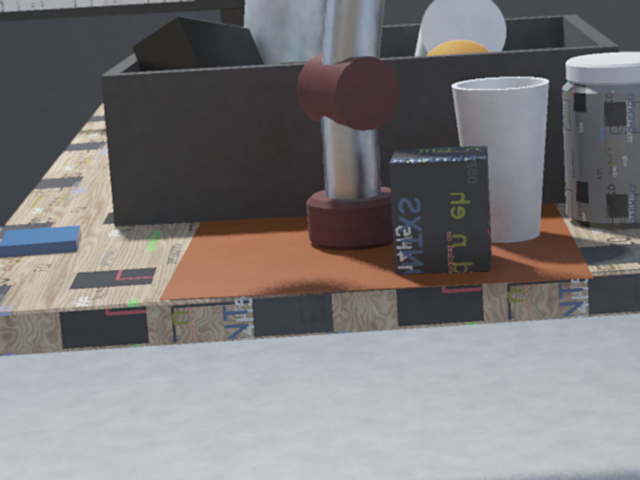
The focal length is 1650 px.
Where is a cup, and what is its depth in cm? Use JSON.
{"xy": [508, 147], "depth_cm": 114.1}
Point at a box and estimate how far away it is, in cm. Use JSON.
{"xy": [441, 210], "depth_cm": 107.5}
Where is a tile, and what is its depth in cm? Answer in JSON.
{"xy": [40, 241], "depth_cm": 122.6}
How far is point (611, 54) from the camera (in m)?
1.217
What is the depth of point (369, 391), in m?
3.553
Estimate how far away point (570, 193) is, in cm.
120.0
